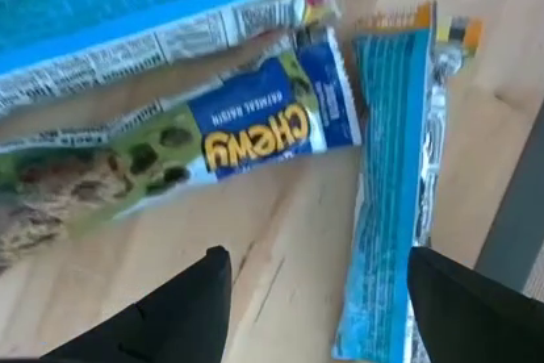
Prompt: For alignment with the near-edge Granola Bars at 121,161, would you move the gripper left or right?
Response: left

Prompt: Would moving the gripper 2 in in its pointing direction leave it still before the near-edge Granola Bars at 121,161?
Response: No.

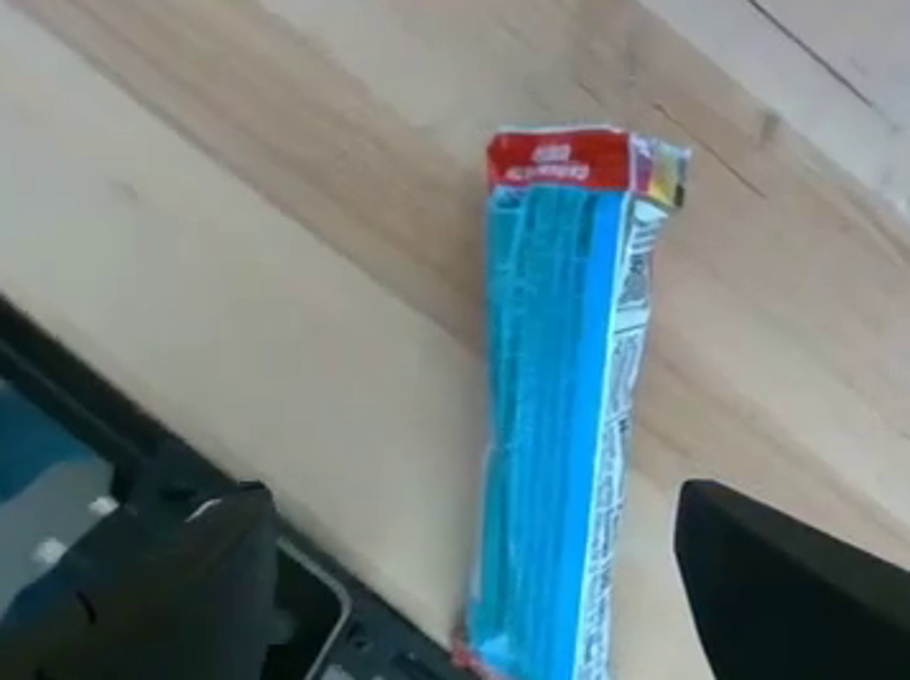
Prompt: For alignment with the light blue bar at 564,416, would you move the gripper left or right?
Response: right

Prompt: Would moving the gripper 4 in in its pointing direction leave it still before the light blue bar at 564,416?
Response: No.

